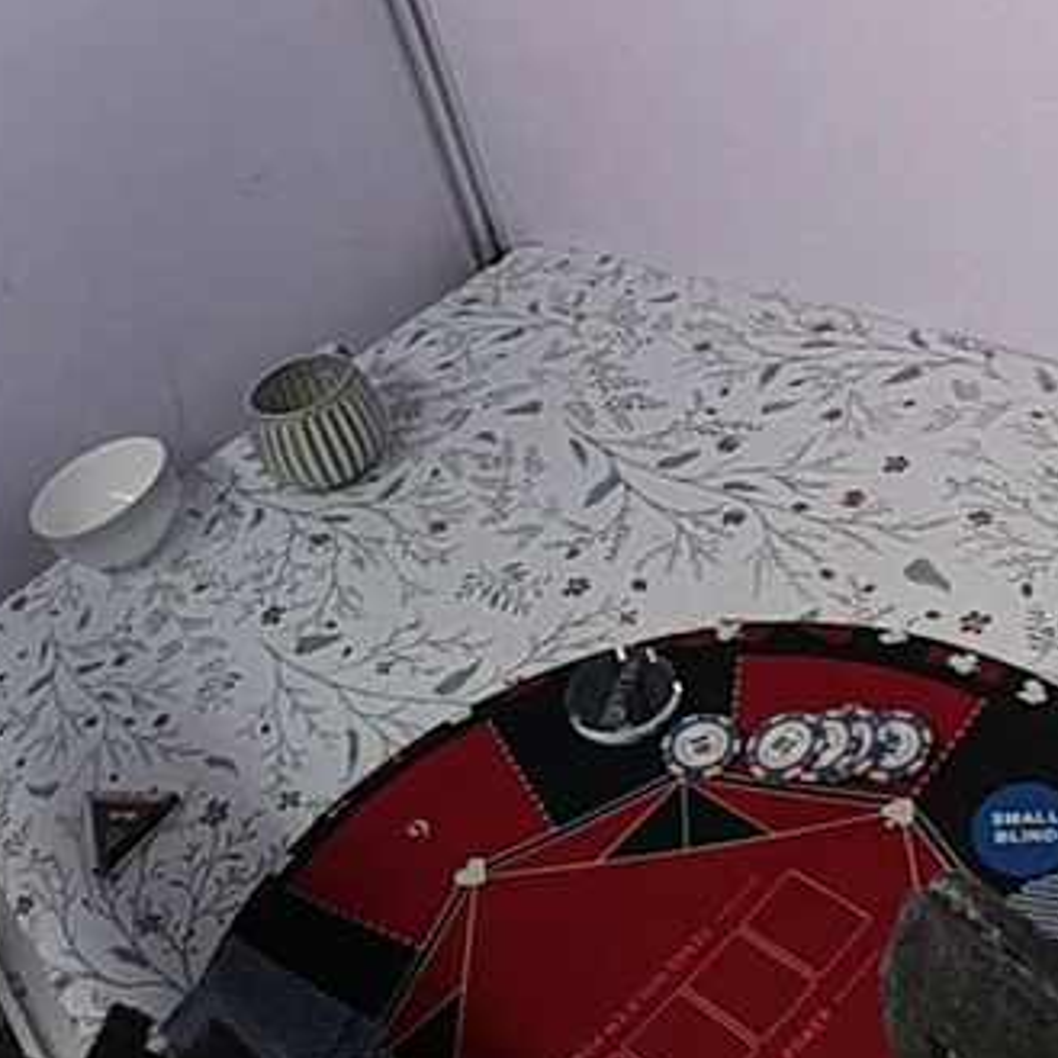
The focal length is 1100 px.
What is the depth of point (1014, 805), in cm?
41.2
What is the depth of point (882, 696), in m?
0.492
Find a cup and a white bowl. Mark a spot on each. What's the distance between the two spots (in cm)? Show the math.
Cup: at (319, 413), depth ≈ 77.3 cm
White bowl: at (104, 509), depth ≈ 84.2 cm
Offset in the image plane ≈ 19.5 cm
Depth offset = 84.2 - 77.3 = 6.9 cm
Straight-line distance = sqrt(offset in the image plane^2 + depth offset^2) = sqrt(19.5^2 + 6.9^2) = 20.7 cm
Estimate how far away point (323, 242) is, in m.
1.016
